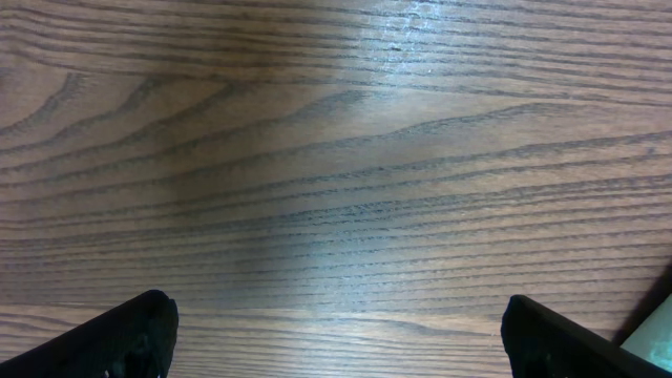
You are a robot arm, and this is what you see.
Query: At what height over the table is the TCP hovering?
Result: 74 mm
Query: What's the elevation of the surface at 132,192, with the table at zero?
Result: 0 mm
